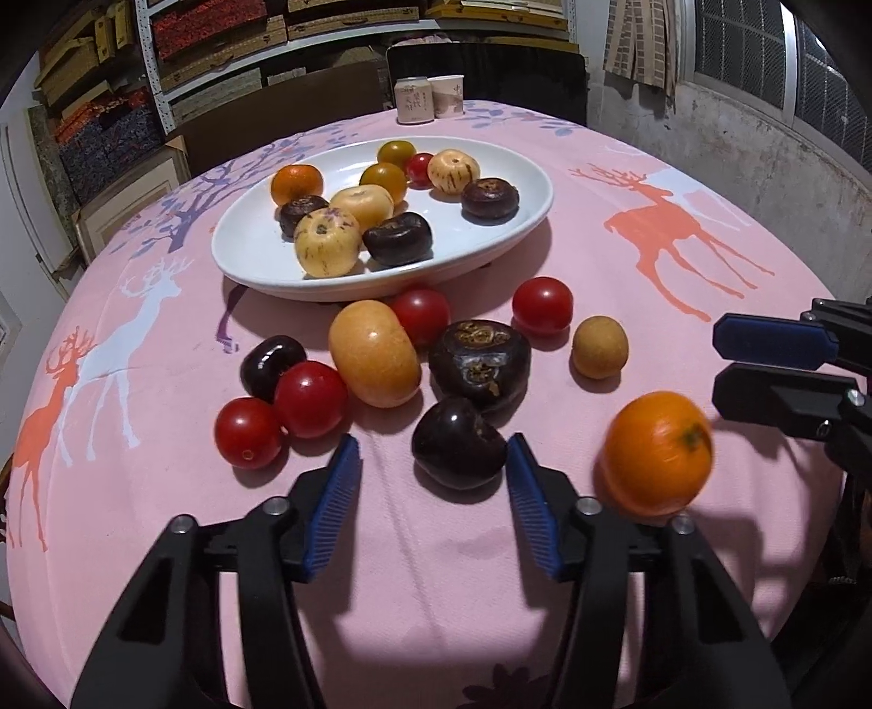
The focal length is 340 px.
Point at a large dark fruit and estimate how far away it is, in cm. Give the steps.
Position in the image: (480, 363)
Opposite edges: (435, 341), (525, 383)
Apparent span = √((525 - 435)² + (383 - 341)²) = 99 px
True span ≈ 4.0 cm
Distance from the camera = focal length · true span / apparent span = 340 · 4.0 / 99 = 13.7 cm
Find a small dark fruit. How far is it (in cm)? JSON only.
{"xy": [458, 445], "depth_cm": 10.5}
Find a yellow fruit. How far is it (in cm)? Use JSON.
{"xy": [374, 353], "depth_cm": 11.9}
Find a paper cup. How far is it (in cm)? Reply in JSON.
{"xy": [448, 96], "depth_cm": 47.0}
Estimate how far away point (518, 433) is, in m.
0.113
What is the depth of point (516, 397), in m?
0.141
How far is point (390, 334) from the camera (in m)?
0.122
